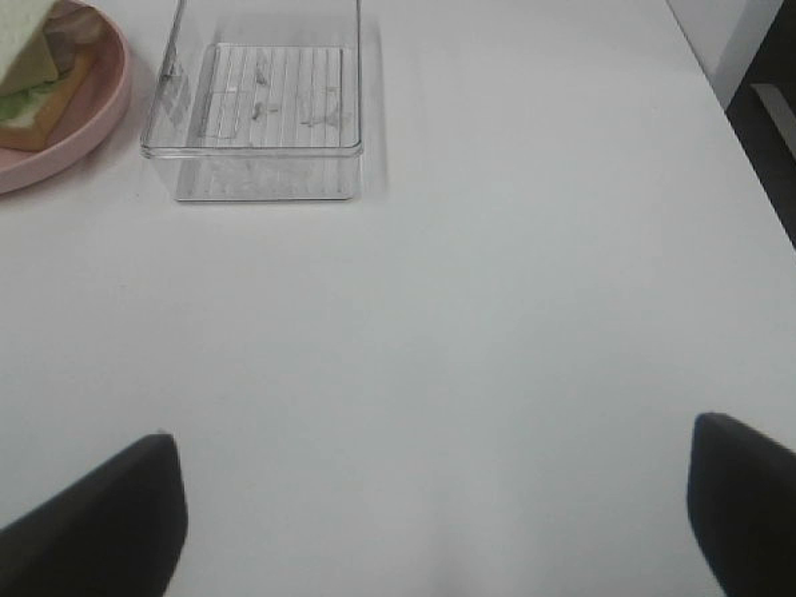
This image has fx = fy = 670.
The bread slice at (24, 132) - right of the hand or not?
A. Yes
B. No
B
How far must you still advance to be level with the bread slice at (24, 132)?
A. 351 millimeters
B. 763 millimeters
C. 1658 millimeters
A
